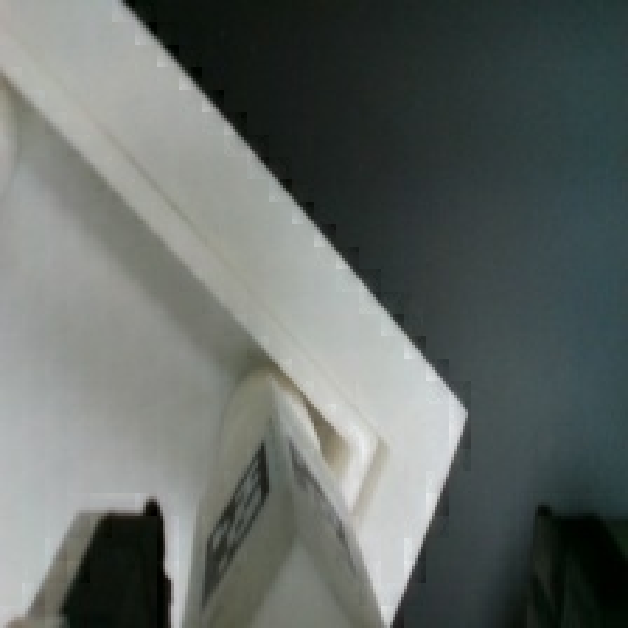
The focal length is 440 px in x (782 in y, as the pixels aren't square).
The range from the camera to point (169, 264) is 0.149 metres.
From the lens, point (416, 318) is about 0.169 metres away.
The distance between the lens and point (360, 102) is 0.160 metres.
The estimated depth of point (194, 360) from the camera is 0.153 metres.
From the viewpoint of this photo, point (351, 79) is 0.159 metres away.
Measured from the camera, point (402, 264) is 0.167 metres away.
